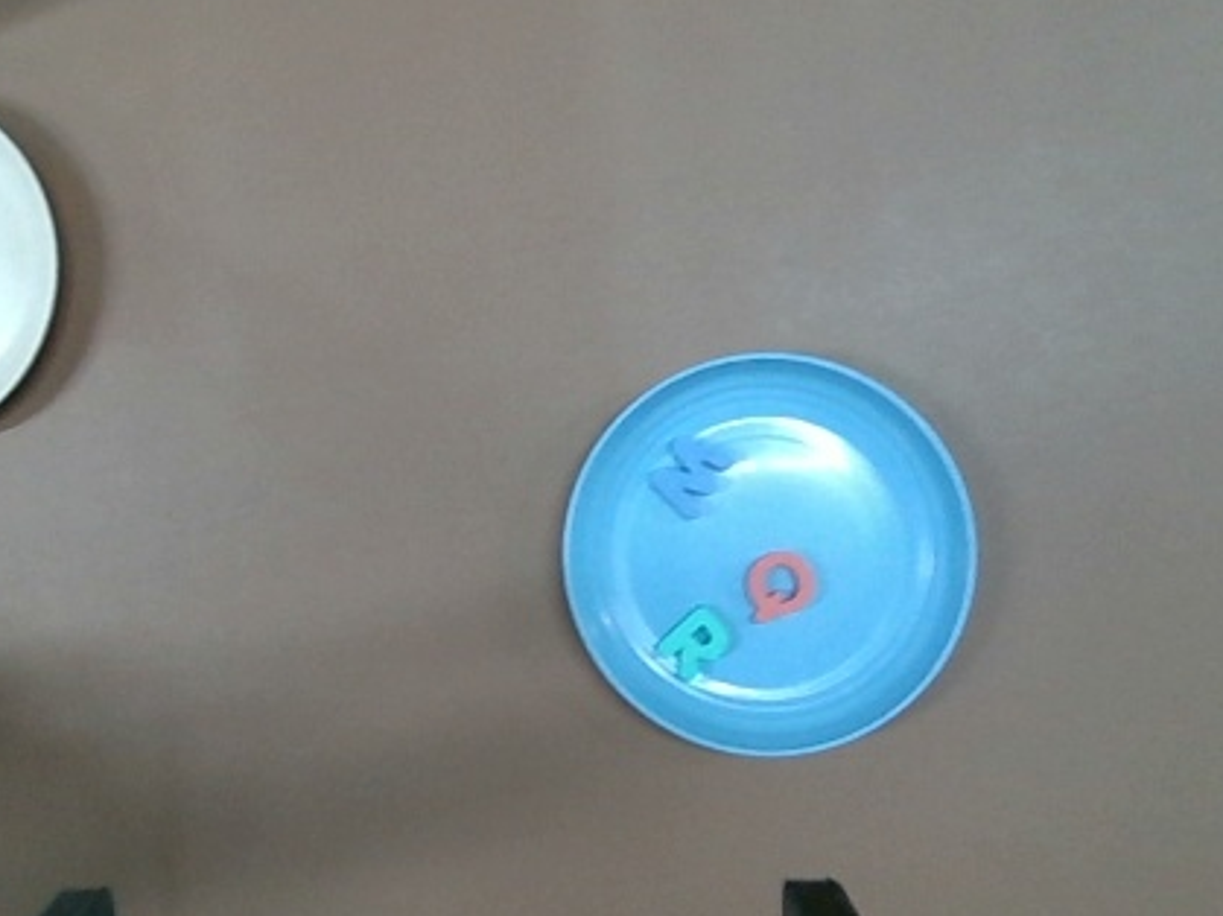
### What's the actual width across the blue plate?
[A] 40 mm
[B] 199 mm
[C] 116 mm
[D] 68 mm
B

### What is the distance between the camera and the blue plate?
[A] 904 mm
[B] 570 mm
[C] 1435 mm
B

